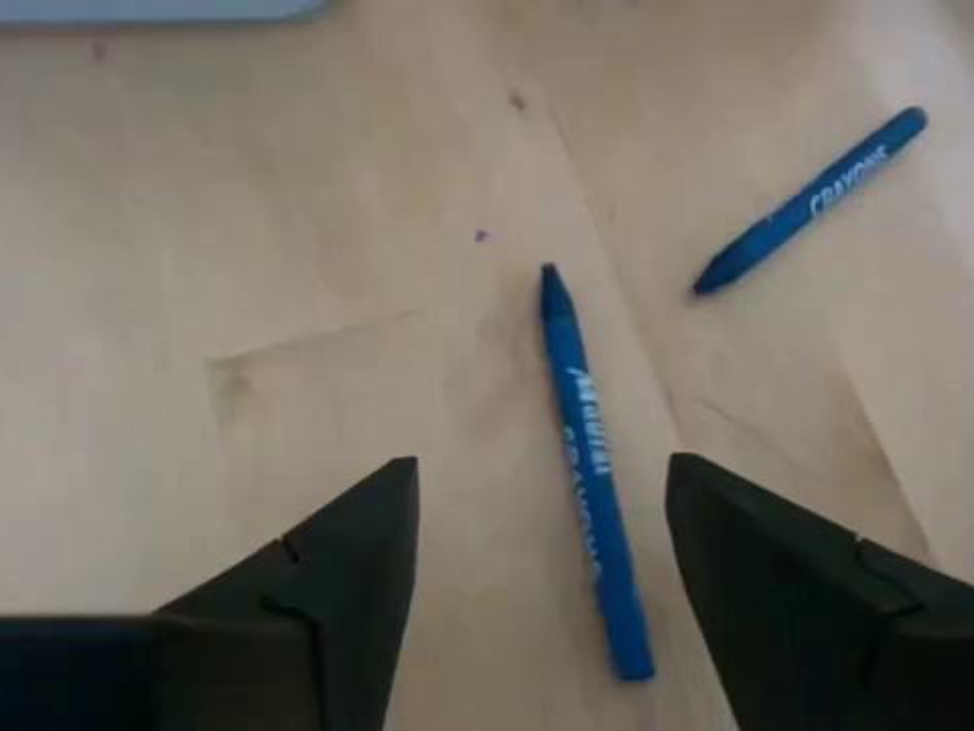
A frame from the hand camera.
After a 0.05 m push forward along its pointing axis, is the end effector still shy of the blue pen at (865,159)? True or false?
True

Hey, is the hand aimed at the blue pen at (865,159) to within about 0.05 m? True or false?
False

